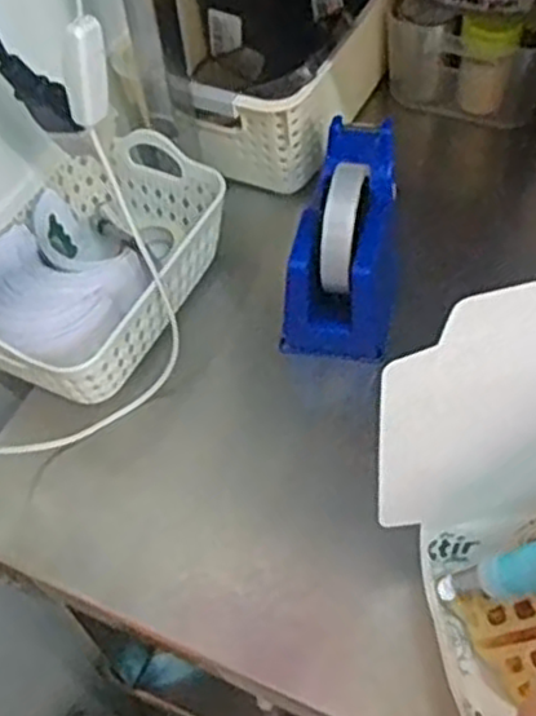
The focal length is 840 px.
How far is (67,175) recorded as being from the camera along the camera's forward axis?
0.645 meters

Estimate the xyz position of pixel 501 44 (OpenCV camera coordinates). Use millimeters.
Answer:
(181, -242, 659)

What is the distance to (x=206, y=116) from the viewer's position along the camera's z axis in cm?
62.9

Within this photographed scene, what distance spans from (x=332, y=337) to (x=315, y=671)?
22.2 cm

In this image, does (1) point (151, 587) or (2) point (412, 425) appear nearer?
(2) point (412, 425)

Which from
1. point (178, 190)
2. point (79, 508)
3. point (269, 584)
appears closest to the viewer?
point (269, 584)

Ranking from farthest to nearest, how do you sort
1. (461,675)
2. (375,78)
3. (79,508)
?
(375,78) > (79,508) > (461,675)

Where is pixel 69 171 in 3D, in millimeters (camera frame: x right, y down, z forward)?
(-149, -140, 644)

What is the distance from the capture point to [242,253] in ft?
2.304

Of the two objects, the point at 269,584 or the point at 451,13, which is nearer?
the point at 269,584

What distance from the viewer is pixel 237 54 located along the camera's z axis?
2.394ft

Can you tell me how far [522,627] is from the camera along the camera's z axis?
1.497 ft

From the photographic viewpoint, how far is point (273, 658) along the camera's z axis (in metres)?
0.485

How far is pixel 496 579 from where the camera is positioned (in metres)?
0.442

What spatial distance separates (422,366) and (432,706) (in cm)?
21.1

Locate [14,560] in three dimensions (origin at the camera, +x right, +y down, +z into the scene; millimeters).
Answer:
(-163, 130, 543)

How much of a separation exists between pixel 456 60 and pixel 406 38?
0.145 feet

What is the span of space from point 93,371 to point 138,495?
0.367 feet

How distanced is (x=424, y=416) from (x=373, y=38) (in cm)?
40.2

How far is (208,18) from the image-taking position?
720 mm

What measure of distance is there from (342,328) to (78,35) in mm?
247

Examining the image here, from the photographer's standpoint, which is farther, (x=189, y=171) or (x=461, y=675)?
(x=189, y=171)

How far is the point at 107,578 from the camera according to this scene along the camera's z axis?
22.47 inches
